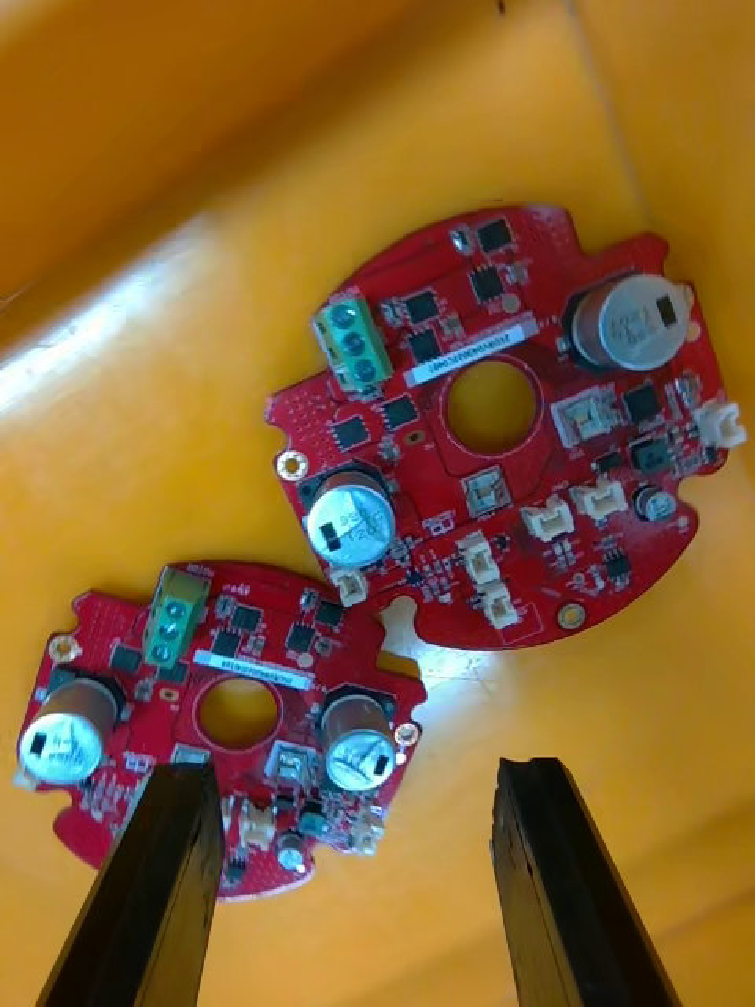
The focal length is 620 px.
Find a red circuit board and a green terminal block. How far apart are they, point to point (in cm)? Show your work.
Red circuit board: at (541, 277), depth ≈ 12.1 cm
Green terminal block: at (349, 337), depth ≈ 10.8 cm
Gap in the image plane ≈ 4.0 cm
Depth gap = 12.1 - 10.8 = 1.3 cm
Straight-line distance = √(gap in the image plane² + depth gap²) = √(4.0² + 1.3²) = 4.2 cm
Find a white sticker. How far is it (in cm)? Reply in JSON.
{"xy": [250, 669], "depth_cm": 14.5}
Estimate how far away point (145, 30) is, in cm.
6.9
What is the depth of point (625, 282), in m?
0.106
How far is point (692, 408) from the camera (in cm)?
12.6
